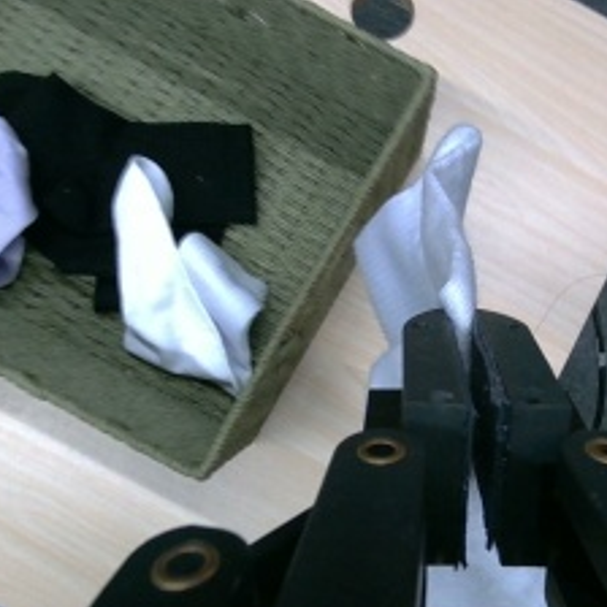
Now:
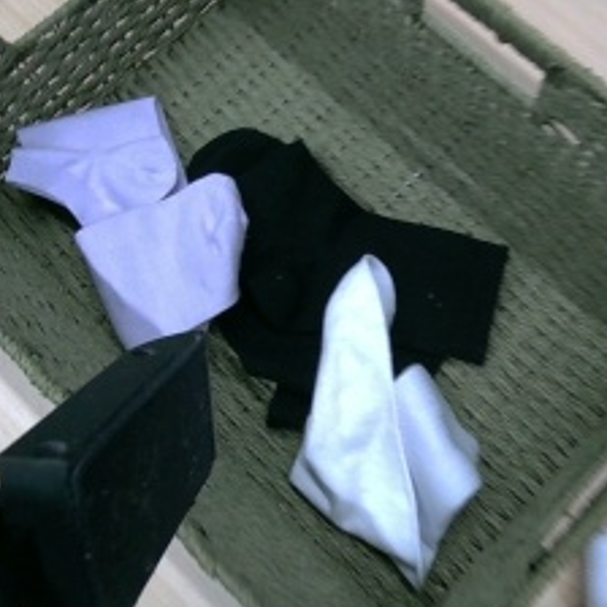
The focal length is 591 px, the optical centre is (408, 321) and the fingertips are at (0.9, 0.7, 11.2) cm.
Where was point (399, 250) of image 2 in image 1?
[164, 147]
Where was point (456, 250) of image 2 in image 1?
[210, 137]
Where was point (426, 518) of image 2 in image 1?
[231, 345]
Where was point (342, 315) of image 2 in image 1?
[124, 209]
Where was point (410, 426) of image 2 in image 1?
[198, 279]
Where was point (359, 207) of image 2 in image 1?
[124, 119]
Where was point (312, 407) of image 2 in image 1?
[121, 286]
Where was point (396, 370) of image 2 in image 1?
[176, 241]
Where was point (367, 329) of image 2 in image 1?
[147, 215]
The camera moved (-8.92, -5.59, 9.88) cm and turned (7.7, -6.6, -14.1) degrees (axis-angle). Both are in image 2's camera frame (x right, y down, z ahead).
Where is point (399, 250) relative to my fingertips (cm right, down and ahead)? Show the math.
In image 1: (164, 147)
Lens distortion: small
With the camera's turn undone = (164, 147) rotated by (-7.7, 6.6, 14.1) degrees = (283, 192)
Disparity in x = 283 - 399 = -116 px
Pixels from centre = 283 - 408 = -125 px
Depth = (focal length * move right - pixels from centre * move ahead) / disparity = (591 * (-8.92) - (-125) * 9.88) / (-116) = (-5271.72 - (-1235)) / (-116) = -4036.72 / (-116) = 34.8 cm
Right of the camera = (x - centre x) * depth / focal length = (399 - 408) * 34.8 / 591 = -0.5 cm
Down from the camera = (y - centre y) * depth / focal length = (250 - 321) * 34.8 / 591 = -4.2 cm
From the fingertips = (right, down, depth) - fingertips = (-0.5, -4.2, 34.8) - (0.9, 0.7, 11.2) = (-1.4, -4.9, 23.6) cm
Would closing now pinch that exact spot? no
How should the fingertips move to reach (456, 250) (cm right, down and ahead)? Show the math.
In image 1: (210, 137)
Lens distortion: small
With the camera's turn undone = (210, 137) rotated by (-7.7, 6.6, 14.1) degrees = (326, 193)
Disparity in x = 326 - 456 = -130 px
Pixels from centre = 326 - 408 = -82 px
Depth = (focal length * move right - pixels from centre * move ahead) / disparity = (591 * (-8.92) - (-82) * 9.88) / (-130) = (-5271.72 - (-810.16)) / (-130) = -4461.56 / (-130) = 34.3 cm
Right of the camera = (x - centre x) * depth / focal length = (456 - 408) * 34.3 / 591 = 2.8 cm
Down from the camera = (y - centre y) * depth / focal length = (250 - 321) * 34.3 / 591 = -4.1 cm
From the fingertips = (right, down, depth) - fingertips = (2.8, -4.1, 34.3) - (0.9, 0.7, 11.2) = (1.9, -4.8, 23.1) cm
Would closing now pinch that exact spot? no
